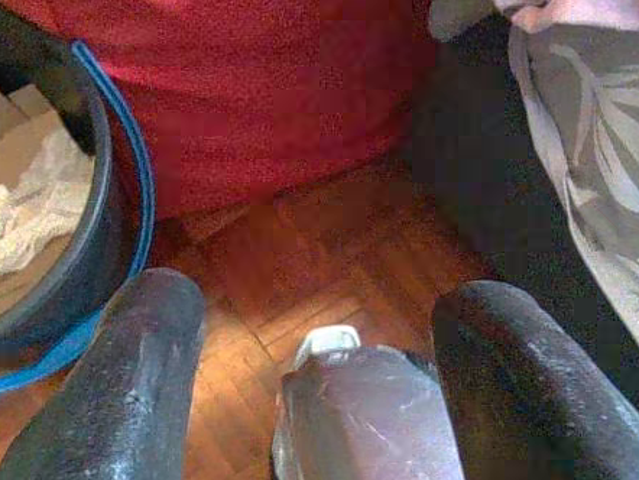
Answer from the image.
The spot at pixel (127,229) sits 46.5 centimetres from the camera.
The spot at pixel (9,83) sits 49.1 centimetres from the camera.
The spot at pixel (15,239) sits 49.5 centimetres from the camera.
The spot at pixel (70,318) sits 41.3 centimetres from the camera.
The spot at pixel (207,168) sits 58.3 centimetres from the camera.
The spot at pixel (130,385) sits 6.3 centimetres from the camera.
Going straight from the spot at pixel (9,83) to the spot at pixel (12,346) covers 24.6 centimetres.
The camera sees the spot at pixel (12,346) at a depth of 37.5 centimetres.
